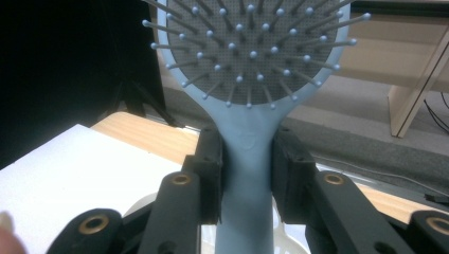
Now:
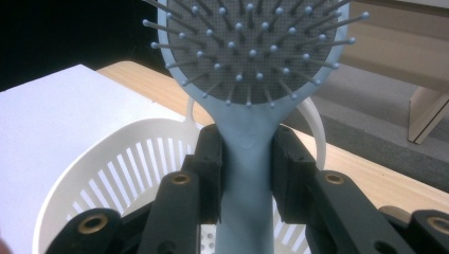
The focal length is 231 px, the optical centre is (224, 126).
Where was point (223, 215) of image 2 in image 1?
on the gripper
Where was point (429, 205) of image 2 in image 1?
[395, 215]
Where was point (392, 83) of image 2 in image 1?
[369, 81]
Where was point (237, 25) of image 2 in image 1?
moved
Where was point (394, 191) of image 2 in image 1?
hidden
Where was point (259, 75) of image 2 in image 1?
moved
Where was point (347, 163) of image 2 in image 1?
hidden
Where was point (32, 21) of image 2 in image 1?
[21, 77]
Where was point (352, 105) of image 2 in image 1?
[335, 108]
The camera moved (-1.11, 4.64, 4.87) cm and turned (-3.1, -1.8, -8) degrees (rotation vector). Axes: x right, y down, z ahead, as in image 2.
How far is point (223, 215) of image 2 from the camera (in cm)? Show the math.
Match in image 1: it moves with the camera, so can't triangulate
Depth ≈ 9.5 cm
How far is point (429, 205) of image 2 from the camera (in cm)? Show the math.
Match in image 1: (395, 215)
Lens distortion: small
Corrected for the turn = (395, 215) rotated by (3.1, 1.8, 8) degrees = (389, 226)
Parallax in x = 389 - 429 = -40 px
Pixels from centre = 389 - 224 = 165 px
Depth = (focal length × move right - pixels from centre × move ahead) / parallax = (231 × (-1.11) - 165 × 4.87) / (-40) = (-256.41 - 803.55) / (-40) = -1059.96 / (-40) = 26.5 cm
